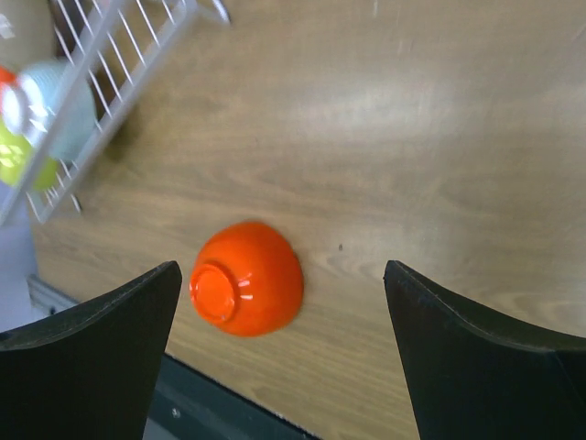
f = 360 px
Prompt: Would the robot find the orange bowl at [247, 279] narrow enough for its fingers, which open to 13 cm? Return JSON.
Response: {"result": true}

Prompt: Moving the dish rack at [96, 50] toward the lime-green bowl at [15, 147]: up or down, as seen in the picture? Return JSON.
Response: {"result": "down"}

Prompt: Compared to the orange bowl at [247, 279], is the dish rack at [96, 50] more to the left or to the right in this photo? Return JSON.
Response: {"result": "left"}

Prompt: Camera-relative depth: does the lime-green bowl at [15, 147] move closer or farther to get to the dish rack at [96, 50]? Return JSON.
Response: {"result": "closer"}

Prompt: Which way along the image's horizontal axis does the orange bowl at [247, 279] need to go to meet the lime-green bowl at [15, 147]? Reply with left or right. Return JSON.
Response: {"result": "left"}

Prompt: In this photo, which way must the dish rack at [96, 50] travel vertically to reach the orange bowl at [247, 279]: up or down? Return JSON.
Response: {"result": "down"}

